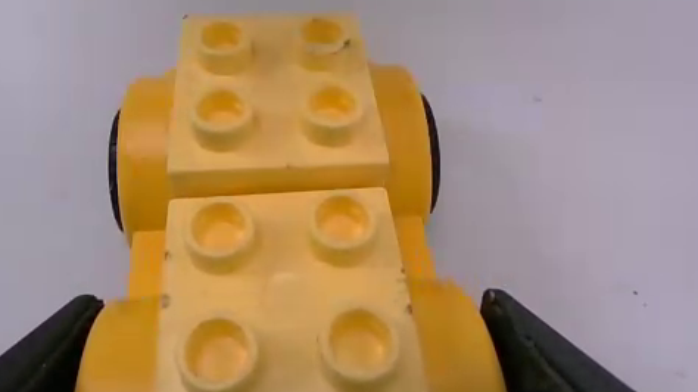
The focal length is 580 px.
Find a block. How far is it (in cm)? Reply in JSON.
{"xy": [274, 114], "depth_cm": 8.8}
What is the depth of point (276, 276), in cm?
7.4
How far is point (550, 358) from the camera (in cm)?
7.0
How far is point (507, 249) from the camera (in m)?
0.12
